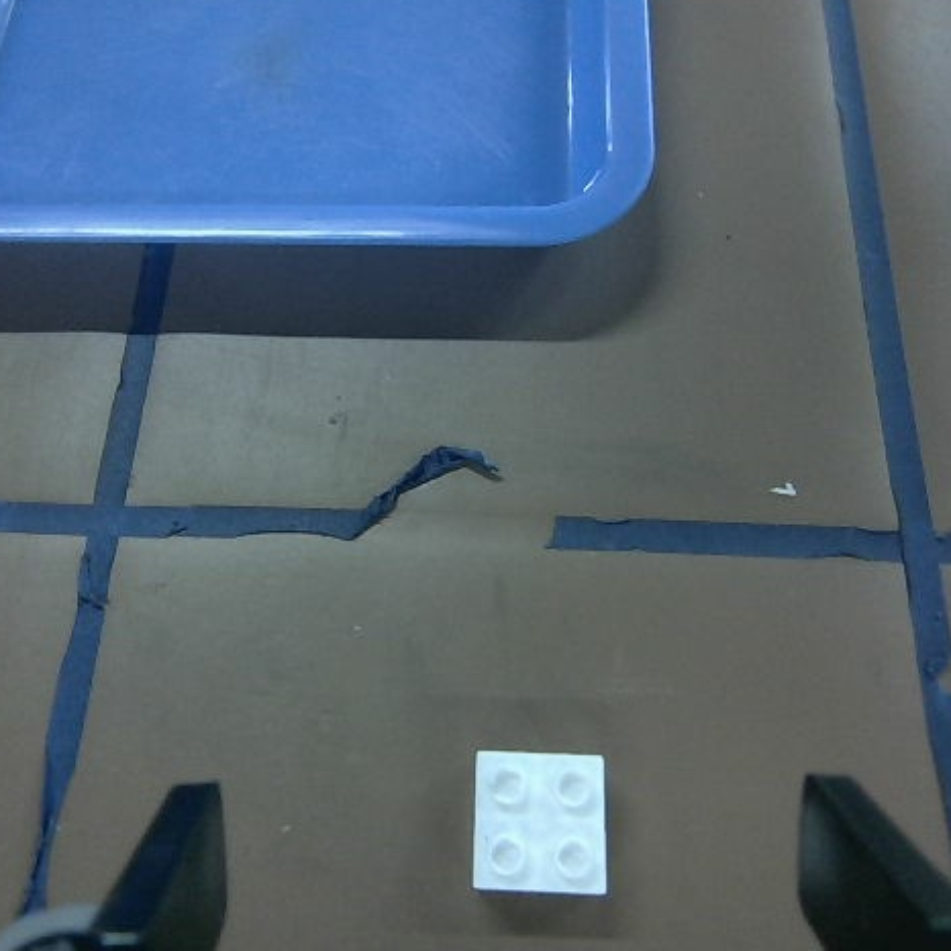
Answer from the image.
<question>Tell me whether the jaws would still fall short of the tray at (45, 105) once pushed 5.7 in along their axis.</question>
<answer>Yes</answer>
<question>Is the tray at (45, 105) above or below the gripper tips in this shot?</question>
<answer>Above</answer>
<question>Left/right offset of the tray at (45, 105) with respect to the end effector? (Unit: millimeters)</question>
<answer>159 to the left</answer>
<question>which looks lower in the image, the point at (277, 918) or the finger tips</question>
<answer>The point at (277, 918)</answer>
